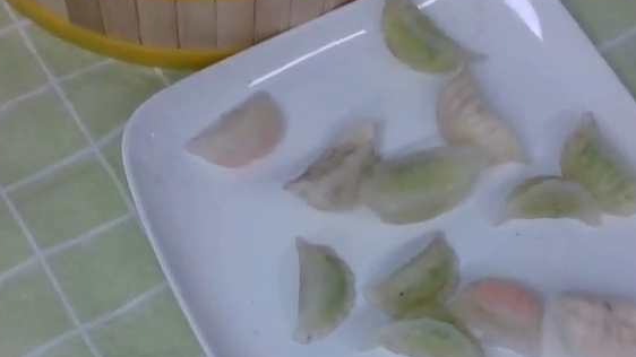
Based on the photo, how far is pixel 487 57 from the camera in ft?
1.711

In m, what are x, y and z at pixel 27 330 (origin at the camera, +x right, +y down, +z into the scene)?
(-0.128, 0.067, 0.445)

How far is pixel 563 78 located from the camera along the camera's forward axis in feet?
1.693

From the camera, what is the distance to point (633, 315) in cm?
46.5

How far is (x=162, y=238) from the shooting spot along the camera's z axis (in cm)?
45.1

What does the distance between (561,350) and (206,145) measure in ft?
0.617

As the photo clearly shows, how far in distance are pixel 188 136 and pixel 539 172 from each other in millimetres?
168

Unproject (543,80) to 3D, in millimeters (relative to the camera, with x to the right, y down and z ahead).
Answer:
(112, -48, 518)

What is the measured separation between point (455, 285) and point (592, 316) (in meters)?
0.063

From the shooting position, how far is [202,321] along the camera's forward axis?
0.439 meters

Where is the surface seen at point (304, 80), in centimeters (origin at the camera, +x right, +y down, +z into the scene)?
(-0.6, -4.8, 50.6)

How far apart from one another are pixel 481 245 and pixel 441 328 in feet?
0.191

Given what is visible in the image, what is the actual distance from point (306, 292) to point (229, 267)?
0.039 metres

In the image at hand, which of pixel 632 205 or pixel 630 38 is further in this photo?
pixel 630 38

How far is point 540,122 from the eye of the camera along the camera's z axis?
0.508 metres

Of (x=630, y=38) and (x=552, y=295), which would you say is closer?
(x=552, y=295)

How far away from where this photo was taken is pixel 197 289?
17.68 inches

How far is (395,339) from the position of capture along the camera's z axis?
440 mm

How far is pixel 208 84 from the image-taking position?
48.7 centimetres

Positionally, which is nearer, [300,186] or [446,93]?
[300,186]

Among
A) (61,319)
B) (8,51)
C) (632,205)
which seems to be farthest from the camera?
(8,51)

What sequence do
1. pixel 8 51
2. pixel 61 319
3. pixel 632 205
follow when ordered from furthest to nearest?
pixel 8 51
pixel 632 205
pixel 61 319

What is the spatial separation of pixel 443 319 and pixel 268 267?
0.082 meters
